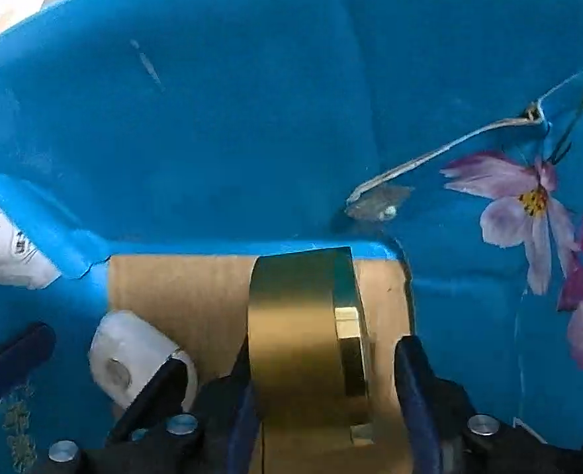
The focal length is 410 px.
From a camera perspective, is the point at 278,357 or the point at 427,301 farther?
the point at 427,301

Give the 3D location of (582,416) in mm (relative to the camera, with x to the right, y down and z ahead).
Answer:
(68, 43, 72)

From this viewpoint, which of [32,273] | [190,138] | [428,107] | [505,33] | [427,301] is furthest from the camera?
[32,273]

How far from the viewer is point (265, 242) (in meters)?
0.16

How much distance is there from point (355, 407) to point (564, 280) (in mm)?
62

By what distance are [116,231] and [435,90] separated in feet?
0.47

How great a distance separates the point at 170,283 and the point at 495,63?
0.15 metres

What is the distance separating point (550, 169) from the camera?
3.19 inches

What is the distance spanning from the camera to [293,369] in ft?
0.31

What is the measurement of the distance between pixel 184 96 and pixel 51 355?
0.15 meters

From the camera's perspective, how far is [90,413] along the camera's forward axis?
7.25 inches

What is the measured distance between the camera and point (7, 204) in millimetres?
144

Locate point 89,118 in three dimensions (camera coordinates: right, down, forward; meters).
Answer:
(-0.057, -0.032, 0.100)

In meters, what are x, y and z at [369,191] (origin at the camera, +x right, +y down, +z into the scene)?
(0.022, -0.013, 0.112)

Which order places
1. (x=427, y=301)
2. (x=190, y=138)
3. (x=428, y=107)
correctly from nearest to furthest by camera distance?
(x=428, y=107) < (x=190, y=138) < (x=427, y=301)

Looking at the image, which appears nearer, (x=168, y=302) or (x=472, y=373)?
(x=472, y=373)

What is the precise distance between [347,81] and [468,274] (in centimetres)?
7.3

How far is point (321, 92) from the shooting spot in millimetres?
82

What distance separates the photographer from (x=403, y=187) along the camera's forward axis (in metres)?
0.11

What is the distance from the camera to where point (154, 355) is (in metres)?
0.16

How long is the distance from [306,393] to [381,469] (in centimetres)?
9.3

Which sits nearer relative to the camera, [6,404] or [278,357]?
[278,357]

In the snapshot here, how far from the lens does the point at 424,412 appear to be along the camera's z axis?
8.4 centimetres
